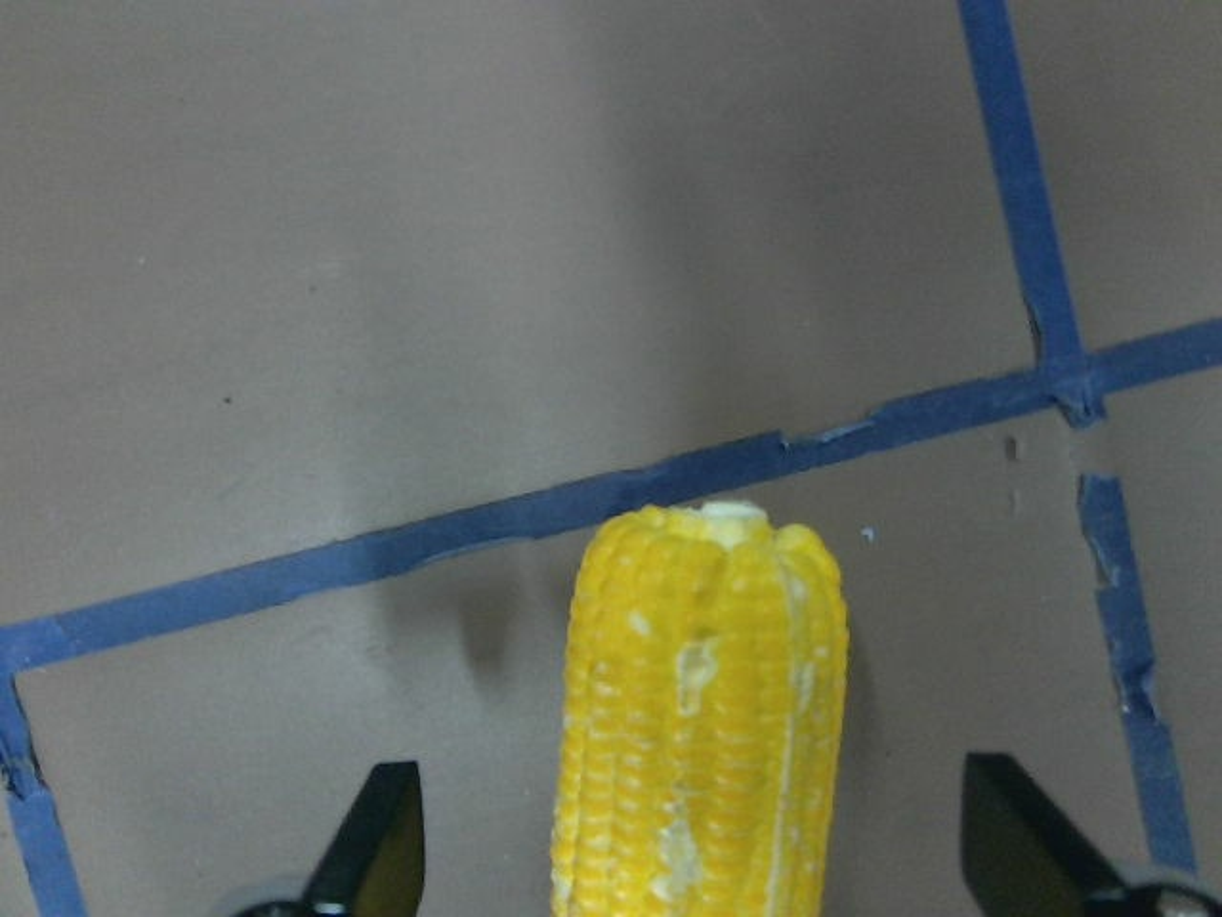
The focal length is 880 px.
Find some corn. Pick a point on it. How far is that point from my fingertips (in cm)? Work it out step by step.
Where the fingertips would meet: at (684, 778), depth ≈ 16.0 cm
Corn: at (707, 625), depth ≈ 14.5 cm
Forward = object depth - fingertip depth = 14.5 - 16.0 = -1.5 cm
Right of the fingertips ≈ 0.3 cm
Down from the fingertips ≈ -3.1 cm
Total distance = √(forward² + right² + down²) = √((-1.5)² + 0.3² + (-3.1)²) = 3.5 cm
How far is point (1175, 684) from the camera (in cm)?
19.3
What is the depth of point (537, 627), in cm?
18.8
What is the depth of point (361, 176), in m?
0.180
